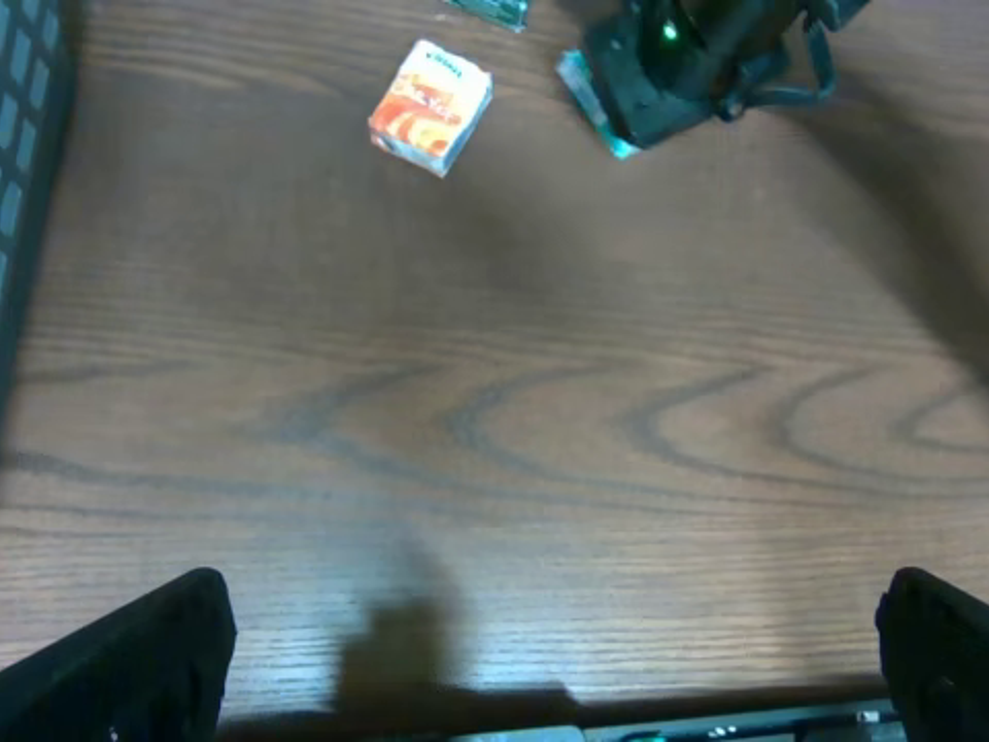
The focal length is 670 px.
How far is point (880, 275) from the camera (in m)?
0.485
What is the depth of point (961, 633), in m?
0.073
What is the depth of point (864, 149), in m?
0.506
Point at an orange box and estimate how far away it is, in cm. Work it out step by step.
Position in the image: (427, 114)
Opposite edges: (402, 156), (461, 58)
Apparent size = sqrt((461 - 402)^2 + (156 - 58)^2) = 114 px
True size: about 7.5 cm
Depth = focal length * true size / apparent size = 670 * 7.5 / 114 = 44.1 cm
